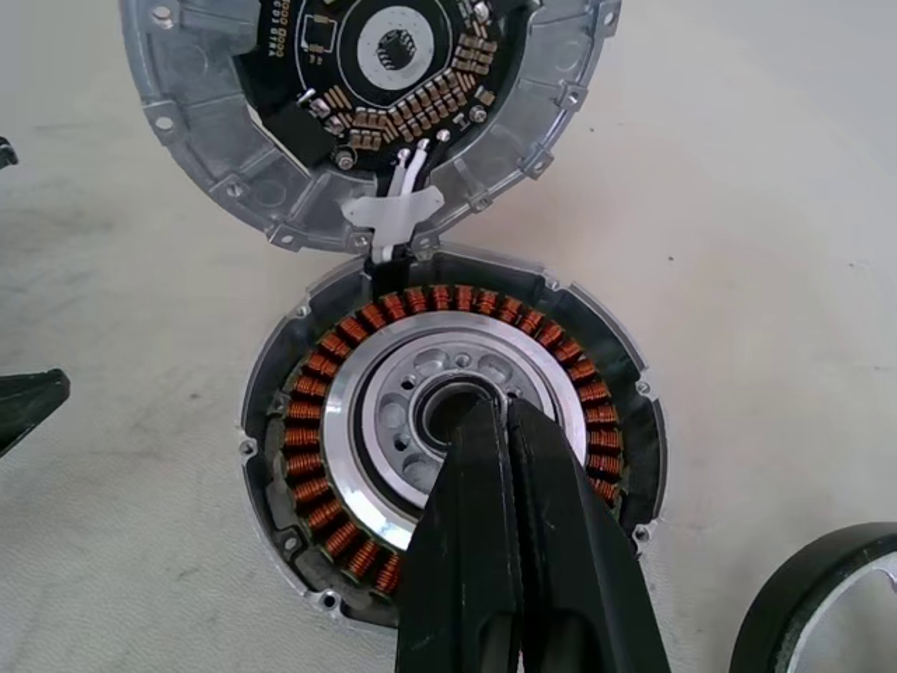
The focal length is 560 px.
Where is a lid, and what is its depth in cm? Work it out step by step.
Pixel: (346, 125)
Opposite edges: (154, 130), (562, 130)
Span in pixels = 562 - 154 = 408 px
Actual span ≈ 8.7 cm
Depth = focal length × actual span / span in pixels = 560 × 8.7 / 408 = 11.9 cm
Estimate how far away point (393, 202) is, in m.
0.127
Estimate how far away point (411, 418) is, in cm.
12.1
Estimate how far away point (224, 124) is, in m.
0.102
